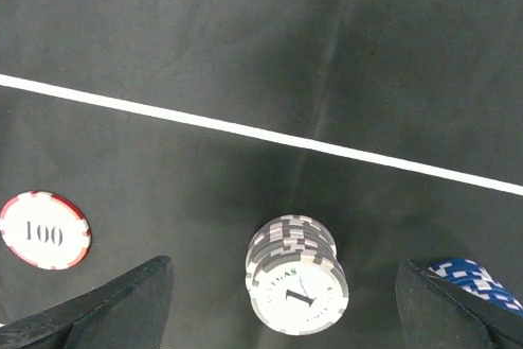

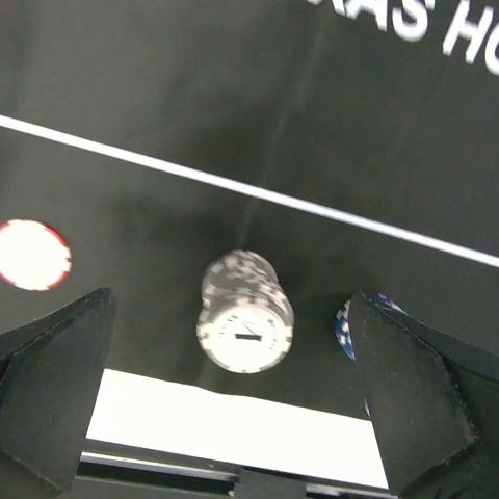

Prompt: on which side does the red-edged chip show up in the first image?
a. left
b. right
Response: a

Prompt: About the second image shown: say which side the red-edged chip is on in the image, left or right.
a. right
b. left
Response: b

